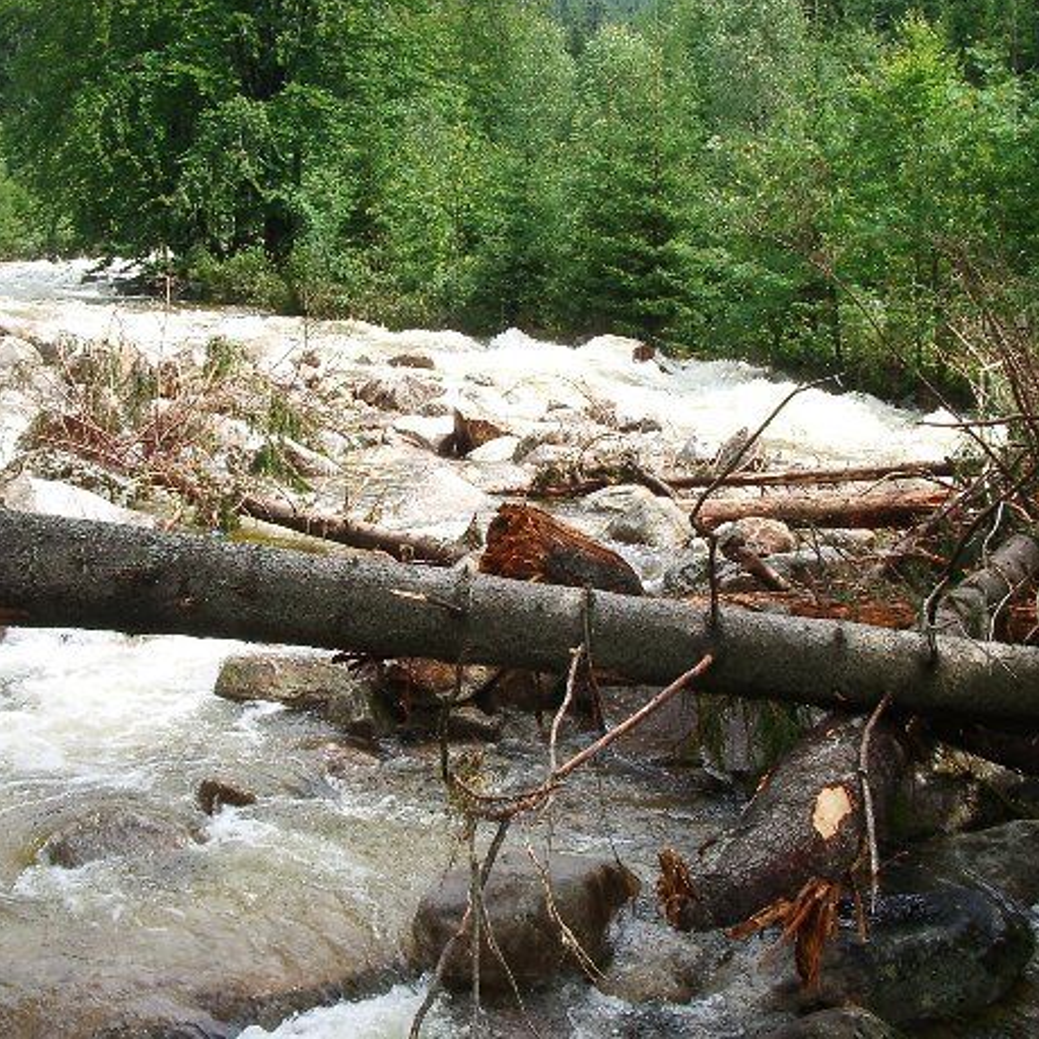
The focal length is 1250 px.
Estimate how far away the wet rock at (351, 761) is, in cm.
560.2
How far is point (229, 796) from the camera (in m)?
5.102
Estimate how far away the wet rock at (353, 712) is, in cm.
597.9
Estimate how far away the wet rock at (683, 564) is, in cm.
642.4
